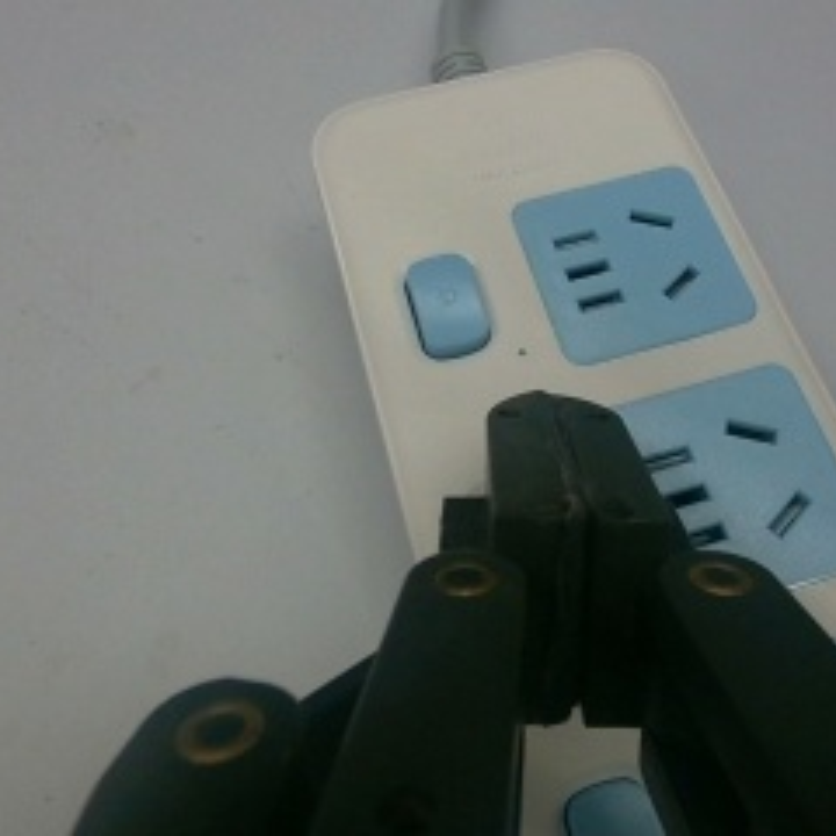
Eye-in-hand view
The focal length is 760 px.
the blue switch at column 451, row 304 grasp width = 11 mm
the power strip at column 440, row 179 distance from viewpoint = 138 mm
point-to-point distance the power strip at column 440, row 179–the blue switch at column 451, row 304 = 28 mm
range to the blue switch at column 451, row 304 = 125 mm
